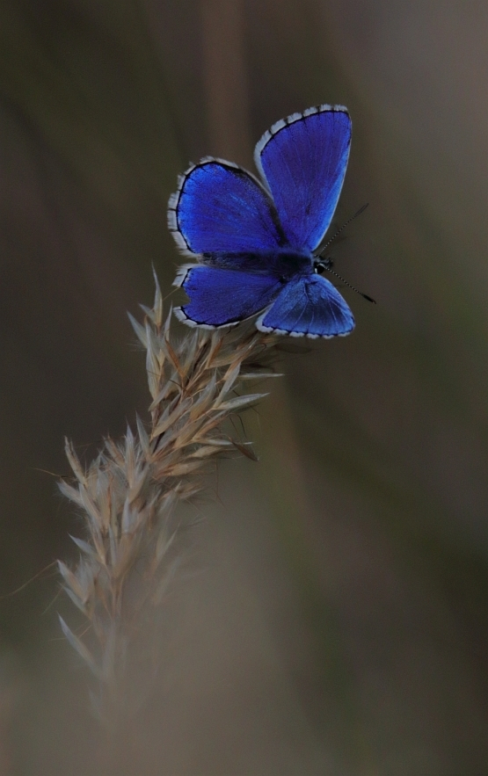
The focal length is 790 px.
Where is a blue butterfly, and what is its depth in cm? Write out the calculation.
Location: (265, 230)
Endpoints: (235, 323), (305, 111)
Size in pixels = √((305 − 235)² + (323 − 111)²) = 223 px
Actual size ≈ 2.5 cm
Depth = focal length × actual size / size in pixels = 790 × 2.5 / 223 = 8.9 cm
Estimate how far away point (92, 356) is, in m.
0.108
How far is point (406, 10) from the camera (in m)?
0.109
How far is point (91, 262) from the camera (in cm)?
10.8
